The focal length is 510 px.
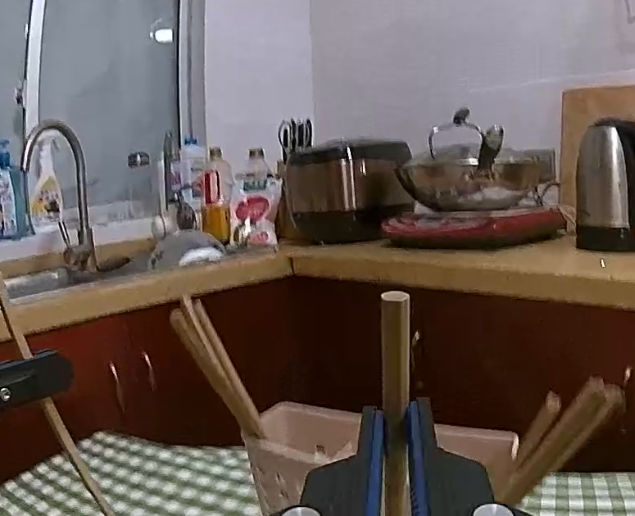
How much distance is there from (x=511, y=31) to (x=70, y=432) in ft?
4.436

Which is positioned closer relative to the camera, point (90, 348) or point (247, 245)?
point (90, 348)

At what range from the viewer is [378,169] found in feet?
3.714

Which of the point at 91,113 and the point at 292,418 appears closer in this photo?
the point at 292,418

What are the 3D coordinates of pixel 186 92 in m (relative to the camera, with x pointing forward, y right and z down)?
(1.612, -0.456, -0.562)

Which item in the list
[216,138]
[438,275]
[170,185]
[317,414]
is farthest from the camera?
[216,138]

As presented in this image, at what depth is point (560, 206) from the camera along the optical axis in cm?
108.1

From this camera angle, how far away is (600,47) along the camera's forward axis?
3.276 ft

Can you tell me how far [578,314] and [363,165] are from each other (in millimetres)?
640

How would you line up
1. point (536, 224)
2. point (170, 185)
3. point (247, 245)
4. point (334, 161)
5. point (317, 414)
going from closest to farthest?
point (317, 414), point (536, 224), point (334, 161), point (247, 245), point (170, 185)

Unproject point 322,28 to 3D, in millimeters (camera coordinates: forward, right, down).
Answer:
(1724, -5, -847)

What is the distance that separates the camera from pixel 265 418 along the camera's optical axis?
36.4 cm

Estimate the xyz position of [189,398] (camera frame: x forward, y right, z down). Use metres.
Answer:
(0.902, -0.246, 0.258)

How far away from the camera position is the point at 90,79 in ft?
4.815

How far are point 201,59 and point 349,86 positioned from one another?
506mm

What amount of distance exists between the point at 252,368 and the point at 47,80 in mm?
1141

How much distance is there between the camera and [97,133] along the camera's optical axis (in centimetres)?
149.0

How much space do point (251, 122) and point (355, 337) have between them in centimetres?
96.9

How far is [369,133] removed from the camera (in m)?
1.601

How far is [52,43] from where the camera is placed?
1.367 meters

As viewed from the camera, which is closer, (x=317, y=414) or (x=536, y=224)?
(x=317, y=414)

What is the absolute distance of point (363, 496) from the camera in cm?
8.4

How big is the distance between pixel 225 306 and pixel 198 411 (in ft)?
0.683
